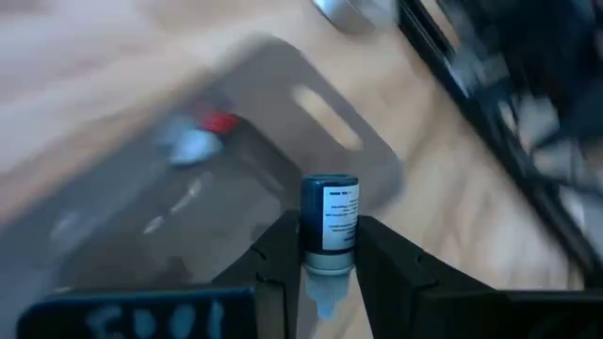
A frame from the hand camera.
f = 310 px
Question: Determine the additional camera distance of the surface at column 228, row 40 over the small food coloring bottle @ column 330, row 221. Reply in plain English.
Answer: Close to 193 millimetres.

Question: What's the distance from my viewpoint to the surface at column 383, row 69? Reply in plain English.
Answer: About 400 millimetres.

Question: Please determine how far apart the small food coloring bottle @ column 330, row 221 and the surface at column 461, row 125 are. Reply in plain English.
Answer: Best guess: 437 millimetres.

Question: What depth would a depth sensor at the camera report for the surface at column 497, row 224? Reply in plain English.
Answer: Estimated at 406 millimetres.

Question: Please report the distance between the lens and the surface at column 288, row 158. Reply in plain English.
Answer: 269 millimetres, roughly.

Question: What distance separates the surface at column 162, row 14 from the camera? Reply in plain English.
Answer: Depth: 254 millimetres.

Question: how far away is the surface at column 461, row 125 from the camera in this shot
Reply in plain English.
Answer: Approximately 453 millimetres.

